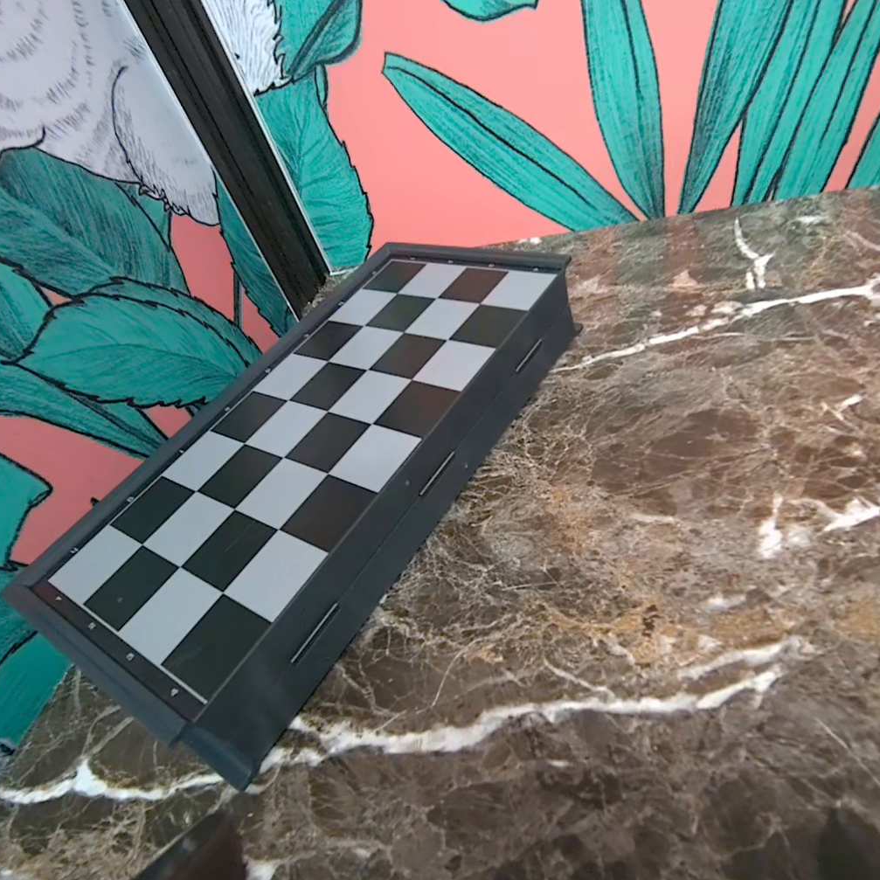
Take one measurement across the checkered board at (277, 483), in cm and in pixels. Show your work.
Actual span ≈ 24.3 cm
Edges: (120, 696), (448, 252)
Apparent span = √((448 - 120)² + (696 - 252)²) = 552 px
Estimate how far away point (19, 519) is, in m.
0.279
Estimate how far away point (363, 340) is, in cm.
28.5
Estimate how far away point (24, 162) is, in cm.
28.5
